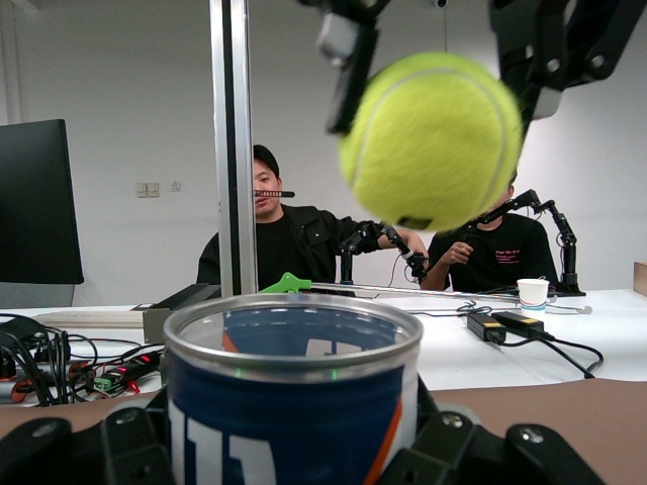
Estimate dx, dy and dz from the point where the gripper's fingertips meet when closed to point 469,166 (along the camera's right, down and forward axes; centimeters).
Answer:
(8.9, -10.7, 5.2)

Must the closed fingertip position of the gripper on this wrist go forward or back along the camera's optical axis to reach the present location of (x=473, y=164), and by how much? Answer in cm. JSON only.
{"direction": "forward", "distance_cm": 5.2}

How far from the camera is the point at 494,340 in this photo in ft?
2.470

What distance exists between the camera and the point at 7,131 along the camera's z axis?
29.52 inches

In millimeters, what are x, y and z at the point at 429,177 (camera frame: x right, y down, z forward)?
(57, -39, 219)

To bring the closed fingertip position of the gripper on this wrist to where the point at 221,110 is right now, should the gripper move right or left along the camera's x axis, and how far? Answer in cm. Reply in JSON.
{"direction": "left", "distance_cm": 11.6}

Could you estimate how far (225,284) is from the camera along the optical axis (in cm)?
48.0

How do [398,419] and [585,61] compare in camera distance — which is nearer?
[398,419]

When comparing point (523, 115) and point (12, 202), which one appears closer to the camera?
point (523, 115)

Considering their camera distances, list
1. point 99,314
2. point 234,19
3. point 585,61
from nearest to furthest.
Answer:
point 585,61
point 234,19
point 99,314

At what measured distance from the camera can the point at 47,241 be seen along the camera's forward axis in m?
0.766

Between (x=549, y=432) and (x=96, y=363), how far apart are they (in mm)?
742

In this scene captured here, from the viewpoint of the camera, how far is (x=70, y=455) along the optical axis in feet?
0.323

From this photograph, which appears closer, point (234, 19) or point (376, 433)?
point (376, 433)

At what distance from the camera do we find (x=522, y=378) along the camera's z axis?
59.2 centimetres

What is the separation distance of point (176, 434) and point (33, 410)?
0.566 meters

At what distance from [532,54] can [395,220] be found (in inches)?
5.31

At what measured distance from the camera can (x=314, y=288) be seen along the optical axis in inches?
40.33

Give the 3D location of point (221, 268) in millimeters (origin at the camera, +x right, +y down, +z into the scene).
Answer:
(-128, 26, 480)

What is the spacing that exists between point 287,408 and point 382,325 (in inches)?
2.47

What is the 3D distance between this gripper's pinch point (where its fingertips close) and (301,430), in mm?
78

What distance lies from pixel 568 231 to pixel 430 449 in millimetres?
1310

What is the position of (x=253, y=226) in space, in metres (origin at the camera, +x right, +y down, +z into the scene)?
(-0.091, -0.025, 0.486)

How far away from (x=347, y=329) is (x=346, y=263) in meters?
1.014

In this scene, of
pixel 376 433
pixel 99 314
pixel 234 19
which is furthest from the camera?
pixel 99 314

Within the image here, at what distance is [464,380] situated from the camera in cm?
59.5

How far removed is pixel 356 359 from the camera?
9.4cm
